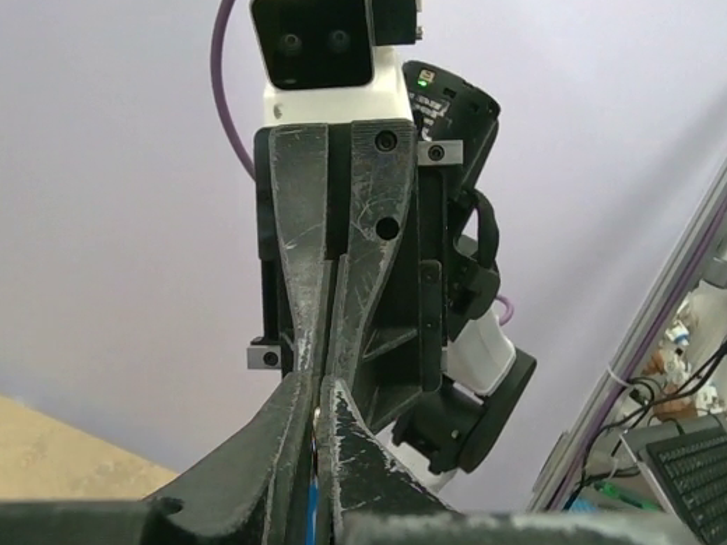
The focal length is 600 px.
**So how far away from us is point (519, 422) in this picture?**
The camera is 86.4 centimeters from point (519, 422).

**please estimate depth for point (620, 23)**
About 72.9 centimeters.

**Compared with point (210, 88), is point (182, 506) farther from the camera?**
Nope.

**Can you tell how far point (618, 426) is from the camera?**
Roughly 82.7 centimeters.

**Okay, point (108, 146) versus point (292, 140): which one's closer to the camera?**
Looks like point (292, 140).

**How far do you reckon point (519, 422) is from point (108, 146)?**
Estimated: 70.9 centimeters.

